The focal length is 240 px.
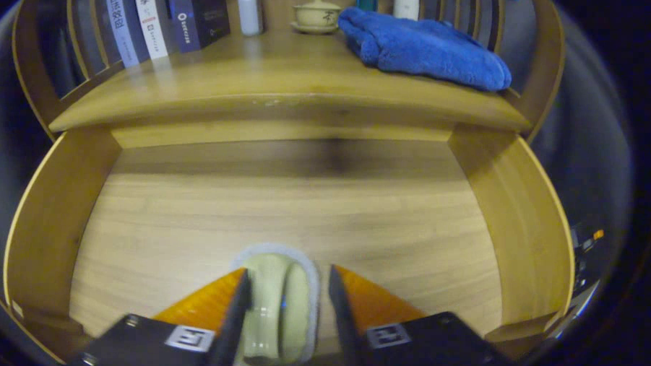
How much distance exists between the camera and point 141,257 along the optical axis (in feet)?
0.563

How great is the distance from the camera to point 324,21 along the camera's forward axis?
279mm

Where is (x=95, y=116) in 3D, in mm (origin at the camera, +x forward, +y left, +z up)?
(139, 221, 77)

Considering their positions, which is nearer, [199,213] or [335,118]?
[199,213]

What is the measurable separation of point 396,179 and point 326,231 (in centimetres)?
11.3

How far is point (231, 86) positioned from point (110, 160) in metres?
0.250

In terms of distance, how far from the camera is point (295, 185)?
0.835 ft

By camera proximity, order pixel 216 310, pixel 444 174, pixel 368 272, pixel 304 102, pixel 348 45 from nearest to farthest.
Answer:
pixel 216 310 → pixel 304 102 → pixel 368 272 → pixel 348 45 → pixel 444 174

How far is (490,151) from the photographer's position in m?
0.231

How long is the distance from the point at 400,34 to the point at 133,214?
1.148 feet

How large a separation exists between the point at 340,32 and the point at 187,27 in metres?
0.244

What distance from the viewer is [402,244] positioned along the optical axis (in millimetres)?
219

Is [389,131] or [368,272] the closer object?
[368,272]

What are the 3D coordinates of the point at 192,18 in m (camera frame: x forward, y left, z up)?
(0.207, 0.170, 0.264)

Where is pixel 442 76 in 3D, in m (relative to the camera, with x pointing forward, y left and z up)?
(0.189, -0.119, 0.116)

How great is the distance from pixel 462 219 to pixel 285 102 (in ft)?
0.775

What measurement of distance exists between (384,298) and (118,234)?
10.53 inches

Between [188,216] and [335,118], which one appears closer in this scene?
[188,216]

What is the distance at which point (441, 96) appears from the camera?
175 millimetres

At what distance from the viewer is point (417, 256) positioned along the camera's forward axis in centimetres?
21.1

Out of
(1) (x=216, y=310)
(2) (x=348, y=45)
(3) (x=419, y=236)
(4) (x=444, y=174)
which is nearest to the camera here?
(1) (x=216, y=310)

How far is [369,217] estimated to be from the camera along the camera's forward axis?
237 millimetres

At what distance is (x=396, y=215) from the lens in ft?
0.789
